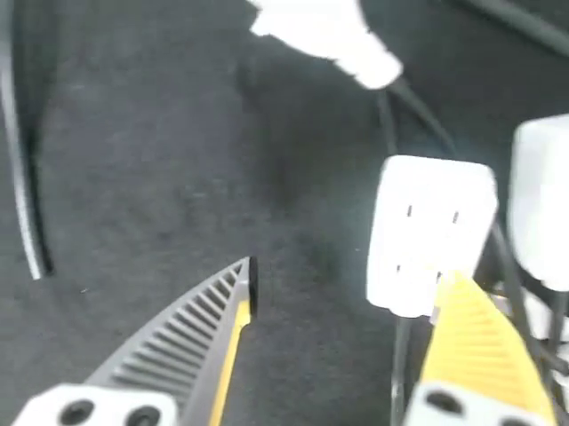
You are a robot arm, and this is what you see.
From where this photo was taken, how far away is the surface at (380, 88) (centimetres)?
12 cm.
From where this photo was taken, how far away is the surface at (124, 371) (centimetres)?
8 cm.
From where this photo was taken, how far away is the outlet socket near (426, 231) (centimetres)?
12 cm.
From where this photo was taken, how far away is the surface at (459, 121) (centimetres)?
13 cm.
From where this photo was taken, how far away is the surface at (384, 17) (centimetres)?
11 cm.
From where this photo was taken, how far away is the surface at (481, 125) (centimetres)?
13 cm.
